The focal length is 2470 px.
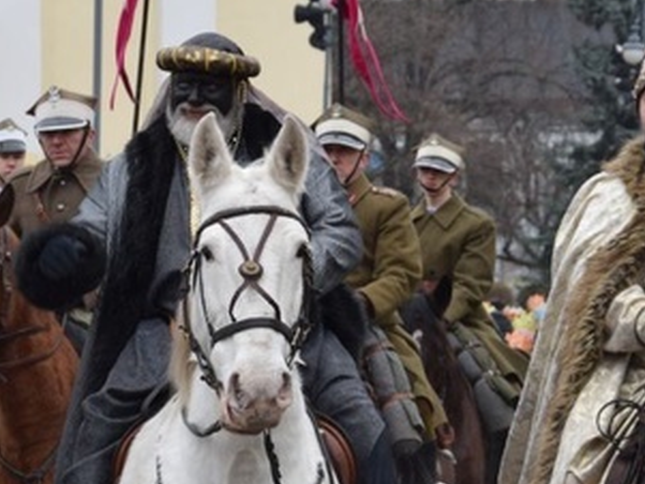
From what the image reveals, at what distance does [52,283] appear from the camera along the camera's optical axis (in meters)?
8.05

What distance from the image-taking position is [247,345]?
23.3 ft

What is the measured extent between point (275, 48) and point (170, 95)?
123 feet

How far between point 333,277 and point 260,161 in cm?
50

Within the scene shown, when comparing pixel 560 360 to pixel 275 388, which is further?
pixel 560 360

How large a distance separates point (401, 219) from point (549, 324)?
3518 mm

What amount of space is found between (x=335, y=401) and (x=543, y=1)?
61866mm

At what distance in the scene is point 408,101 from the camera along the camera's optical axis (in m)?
62.4

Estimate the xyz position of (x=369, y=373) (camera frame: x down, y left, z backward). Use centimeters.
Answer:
(60, -21, -1122)

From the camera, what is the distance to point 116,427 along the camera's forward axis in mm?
8172

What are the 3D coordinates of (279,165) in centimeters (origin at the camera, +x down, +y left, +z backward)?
(-24, 13, -770)

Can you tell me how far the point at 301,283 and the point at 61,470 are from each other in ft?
4.44

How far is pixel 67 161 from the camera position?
13.5 meters

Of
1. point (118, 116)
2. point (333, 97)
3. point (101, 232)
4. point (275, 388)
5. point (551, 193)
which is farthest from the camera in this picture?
point (551, 193)

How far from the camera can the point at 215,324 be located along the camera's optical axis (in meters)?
7.28

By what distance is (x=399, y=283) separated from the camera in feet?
39.5

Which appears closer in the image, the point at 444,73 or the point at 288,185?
the point at 288,185

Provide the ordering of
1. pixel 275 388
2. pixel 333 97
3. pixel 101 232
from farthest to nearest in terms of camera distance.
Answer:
pixel 333 97 → pixel 101 232 → pixel 275 388

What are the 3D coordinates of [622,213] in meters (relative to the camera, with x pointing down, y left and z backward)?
(-0.10, -1.01, -8.39)

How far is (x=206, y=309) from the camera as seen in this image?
7.33 meters

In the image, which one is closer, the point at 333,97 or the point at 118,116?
the point at 333,97

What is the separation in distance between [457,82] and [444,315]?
52.7 metres

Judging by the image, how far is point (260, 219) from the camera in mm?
7419
